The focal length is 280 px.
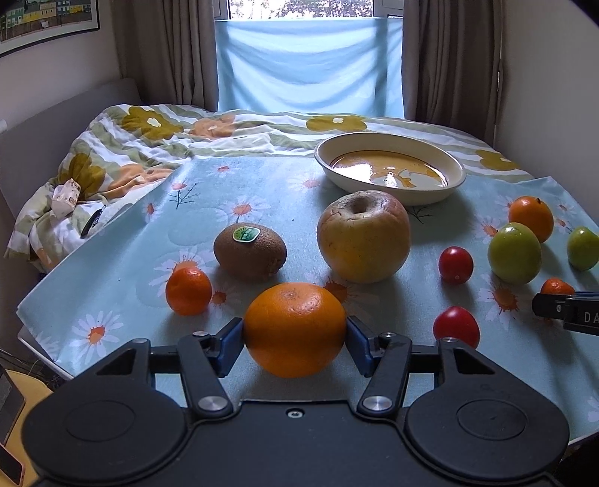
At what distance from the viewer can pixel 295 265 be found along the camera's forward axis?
0.781 ft

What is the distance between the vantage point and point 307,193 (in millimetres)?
328

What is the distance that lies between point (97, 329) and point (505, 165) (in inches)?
48.51

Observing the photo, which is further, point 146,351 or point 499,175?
point 499,175

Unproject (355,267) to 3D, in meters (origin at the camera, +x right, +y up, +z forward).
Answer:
(0.042, -0.005, 0.190)

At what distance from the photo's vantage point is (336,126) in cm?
107.4

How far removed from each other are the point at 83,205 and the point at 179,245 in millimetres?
812

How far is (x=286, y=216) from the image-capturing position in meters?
0.29

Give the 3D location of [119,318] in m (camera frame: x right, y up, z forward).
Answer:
(-0.149, -0.049, 0.199)

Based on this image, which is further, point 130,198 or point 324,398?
point 130,198

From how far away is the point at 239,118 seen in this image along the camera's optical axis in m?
1.19

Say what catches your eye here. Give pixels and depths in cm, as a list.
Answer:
- light blue sheet (307, 63): 133.0 cm
- large yellowish apple (363, 236): 18.1 cm
- kiwi (250, 251): 20.6 cm
- daisy tablecloth (123, 258): 25.5 cm
- small tangerine (188, 291): 18.8 cm
- floral striped blanket (157, 139): 103.5 cm

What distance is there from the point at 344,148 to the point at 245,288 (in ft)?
0.93

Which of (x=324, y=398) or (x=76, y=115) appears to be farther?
(x=76, y=115)

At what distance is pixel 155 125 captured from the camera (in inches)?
42.61

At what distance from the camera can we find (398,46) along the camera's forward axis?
1.17 metres

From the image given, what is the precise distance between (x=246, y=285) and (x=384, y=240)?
0.370 feet

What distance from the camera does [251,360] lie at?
0.17m
